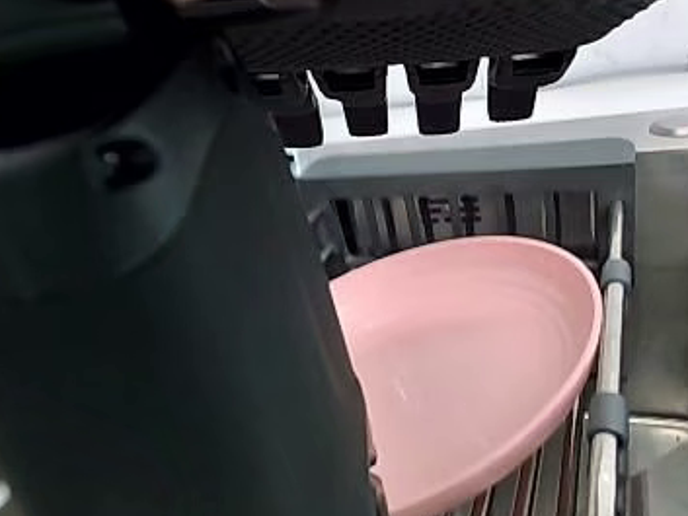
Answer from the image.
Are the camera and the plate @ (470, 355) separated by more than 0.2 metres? Yes
